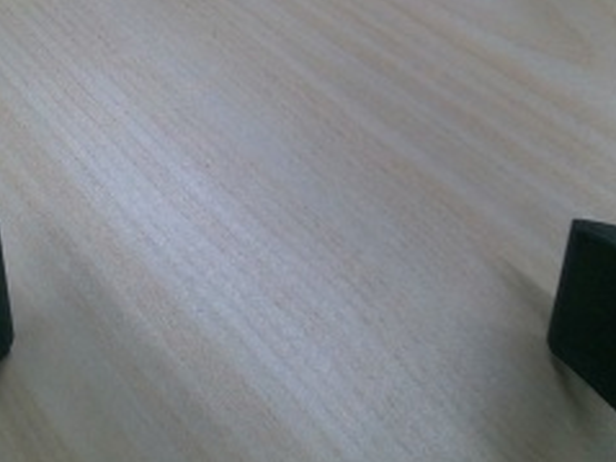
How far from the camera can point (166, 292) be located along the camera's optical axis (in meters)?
0.113

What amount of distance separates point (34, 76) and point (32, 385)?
75mm

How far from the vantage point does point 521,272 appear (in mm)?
126

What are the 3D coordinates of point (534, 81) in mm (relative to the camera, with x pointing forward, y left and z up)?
(147, -56, 38)

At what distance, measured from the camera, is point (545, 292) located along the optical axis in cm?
12.5

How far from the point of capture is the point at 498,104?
14.3cm

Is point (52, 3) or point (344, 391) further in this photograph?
point (52, 3)

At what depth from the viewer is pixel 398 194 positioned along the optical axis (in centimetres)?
13.0

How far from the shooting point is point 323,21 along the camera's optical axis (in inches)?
5.73

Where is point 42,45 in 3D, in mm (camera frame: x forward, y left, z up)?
(133, 68, 48)

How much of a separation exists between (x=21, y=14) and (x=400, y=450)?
0.448 ft

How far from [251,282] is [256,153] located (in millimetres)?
31

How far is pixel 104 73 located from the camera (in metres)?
0.132

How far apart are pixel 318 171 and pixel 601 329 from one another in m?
0.064

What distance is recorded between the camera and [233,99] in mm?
133

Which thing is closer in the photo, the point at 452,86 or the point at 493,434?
the point at 493,434

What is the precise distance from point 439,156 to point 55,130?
0.296 ft

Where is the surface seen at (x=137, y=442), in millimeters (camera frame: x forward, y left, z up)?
(101, 31, -39)

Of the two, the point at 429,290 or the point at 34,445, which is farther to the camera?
the point at 429,290

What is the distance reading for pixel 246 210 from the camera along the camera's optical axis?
0.123 metres

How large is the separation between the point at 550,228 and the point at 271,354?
0.067 meters
